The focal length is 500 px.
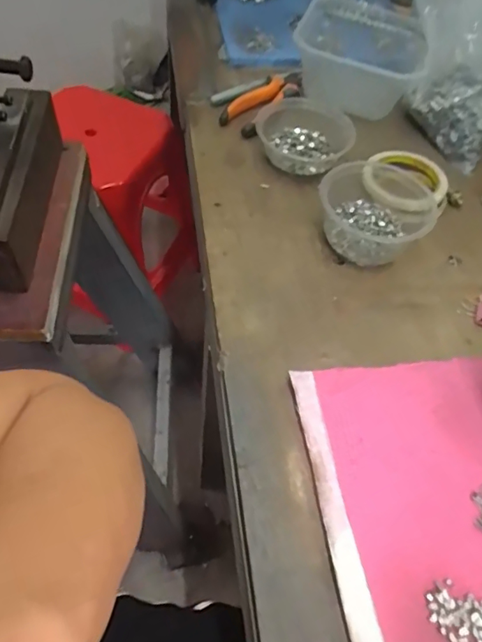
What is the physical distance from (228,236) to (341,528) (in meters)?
0.304

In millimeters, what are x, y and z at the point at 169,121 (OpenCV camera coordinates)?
(-151, -424, 1068)

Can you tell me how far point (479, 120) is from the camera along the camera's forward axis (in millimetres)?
612

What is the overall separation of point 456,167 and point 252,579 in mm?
535

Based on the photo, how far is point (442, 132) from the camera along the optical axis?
24.78 inches

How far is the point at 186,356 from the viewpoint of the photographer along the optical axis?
1.200 m

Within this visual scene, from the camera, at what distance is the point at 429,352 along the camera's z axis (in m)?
0.461

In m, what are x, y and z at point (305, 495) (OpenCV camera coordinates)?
(0.049, 0.133, 0.384)

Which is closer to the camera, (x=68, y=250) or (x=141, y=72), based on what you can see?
(x=68, y=250)

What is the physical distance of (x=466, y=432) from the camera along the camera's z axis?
0.419 m

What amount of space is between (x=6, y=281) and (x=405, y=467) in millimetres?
406

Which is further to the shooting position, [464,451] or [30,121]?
[30,121]

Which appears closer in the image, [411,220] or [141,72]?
[411,220]

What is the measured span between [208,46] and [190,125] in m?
0.202

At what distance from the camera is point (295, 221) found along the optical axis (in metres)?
0.550

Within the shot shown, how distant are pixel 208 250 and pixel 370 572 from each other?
0.321m

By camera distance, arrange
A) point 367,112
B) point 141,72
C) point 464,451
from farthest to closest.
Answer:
1. point 141,72
2. point 367,112
3. point 464,451

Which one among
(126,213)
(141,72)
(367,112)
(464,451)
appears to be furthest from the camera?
(141,72)

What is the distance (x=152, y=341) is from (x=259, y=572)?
73.5 centimetres

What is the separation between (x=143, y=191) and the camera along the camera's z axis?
1001mm

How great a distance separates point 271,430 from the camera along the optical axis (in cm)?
41.4

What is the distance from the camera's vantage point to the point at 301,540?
0.366 meters

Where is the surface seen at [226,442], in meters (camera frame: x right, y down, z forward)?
(-0.012, 0.099, 0.411)
